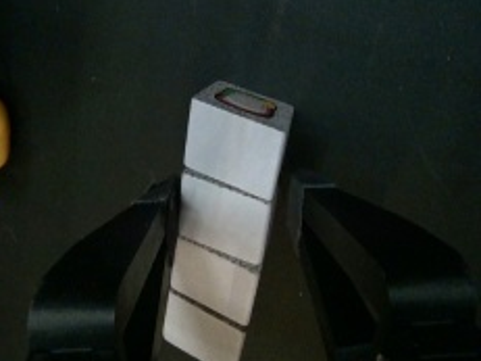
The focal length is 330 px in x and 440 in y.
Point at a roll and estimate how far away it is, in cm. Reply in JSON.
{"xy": [230, 253], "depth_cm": 12.8}
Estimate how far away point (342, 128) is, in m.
0.140
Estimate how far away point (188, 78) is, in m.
0.158
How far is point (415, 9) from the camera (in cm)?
12.4
